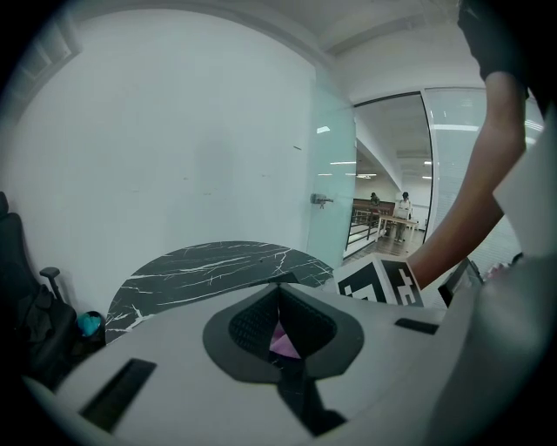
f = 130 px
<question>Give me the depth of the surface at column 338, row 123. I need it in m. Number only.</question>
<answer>1.111</answer>
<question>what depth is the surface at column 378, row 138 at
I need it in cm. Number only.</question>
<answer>212.1</answer>
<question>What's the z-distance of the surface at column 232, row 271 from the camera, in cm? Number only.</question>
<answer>46.0</answer>
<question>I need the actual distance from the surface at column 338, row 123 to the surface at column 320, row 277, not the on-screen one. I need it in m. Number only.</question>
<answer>1.473</answer>
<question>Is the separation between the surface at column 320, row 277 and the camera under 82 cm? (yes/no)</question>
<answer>yes</answer>
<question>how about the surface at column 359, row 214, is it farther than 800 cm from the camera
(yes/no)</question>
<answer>no</answer>
